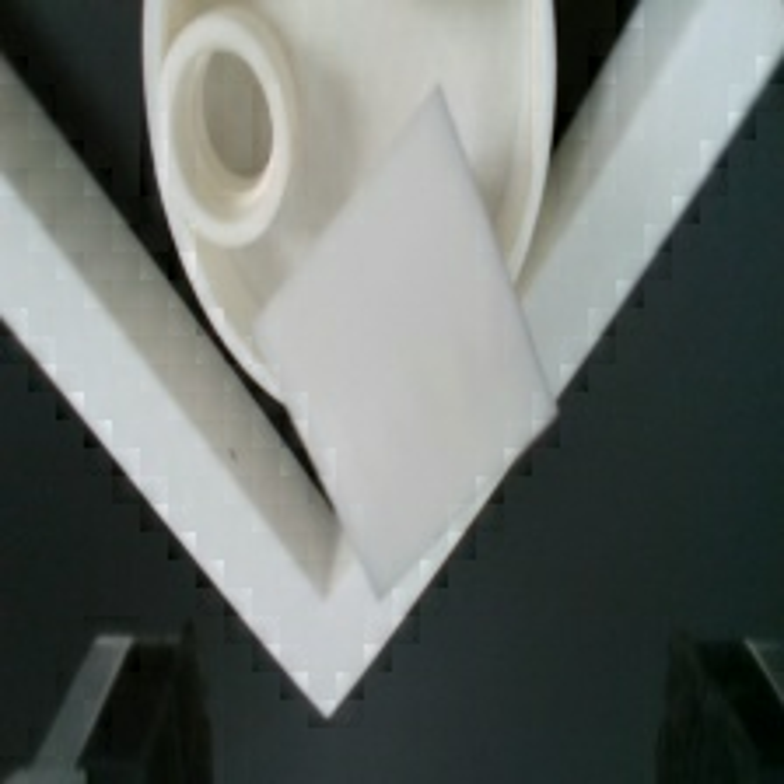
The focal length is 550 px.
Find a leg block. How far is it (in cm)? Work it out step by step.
Position in the image: (407, 337)
Endpoints: (283, 397), (512, 301)
Apparent size = sqrt((512 - 283)^2 + (397 - 301)^2) = 248 px
Actual size: about 3.7 cm
Distance from the camera = focal length * actual size / apparent size = 550 * 3.7 / 248 = 8.2 cm
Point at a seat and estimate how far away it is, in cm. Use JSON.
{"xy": [323, 141], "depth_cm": 16.1}
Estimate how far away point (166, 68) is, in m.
0.135
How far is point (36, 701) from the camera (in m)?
0.217
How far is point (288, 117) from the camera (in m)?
0.142
